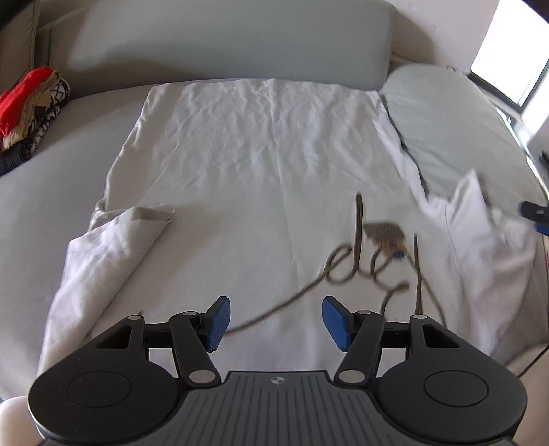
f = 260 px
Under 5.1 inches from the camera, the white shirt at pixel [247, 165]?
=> no
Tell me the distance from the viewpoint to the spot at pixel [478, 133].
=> 12.6 inches
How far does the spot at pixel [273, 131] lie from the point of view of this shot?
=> 12.8 inches
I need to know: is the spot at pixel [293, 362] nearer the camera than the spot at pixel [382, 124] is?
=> yes
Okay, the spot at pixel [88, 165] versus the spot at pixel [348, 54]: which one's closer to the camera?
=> the spot at pixel [88, 165]
